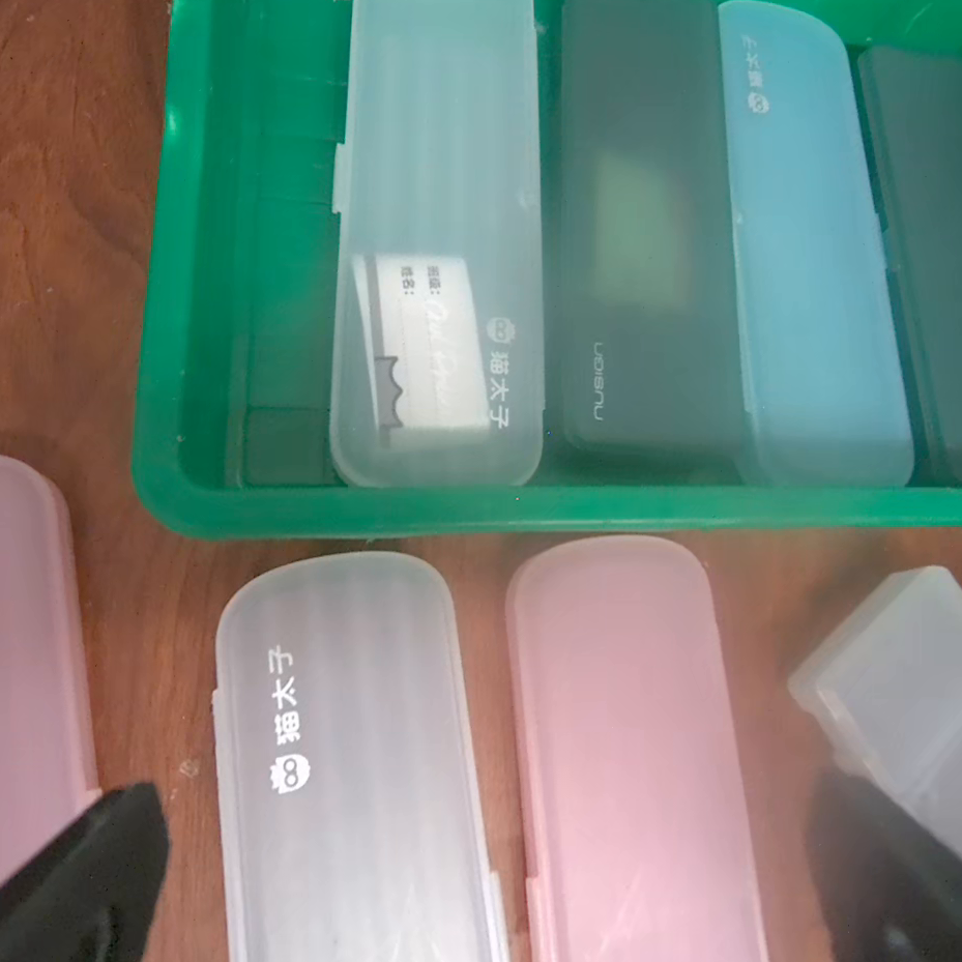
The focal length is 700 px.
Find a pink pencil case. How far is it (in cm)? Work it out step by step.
Location: (642, 855)
Opposite edges: (524, 797), (738, 768)
Size in pixels = √((738 − 524)² + (797 − 768)²) = 216 px
Actual size ≈ 7.6 cm
Depth = focal length × actual size / size in pixels = 700 × 7.6 / 216 = 24.6 cm
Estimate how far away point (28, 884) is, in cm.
6.9
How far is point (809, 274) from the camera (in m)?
0.288
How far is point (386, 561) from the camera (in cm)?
22.7
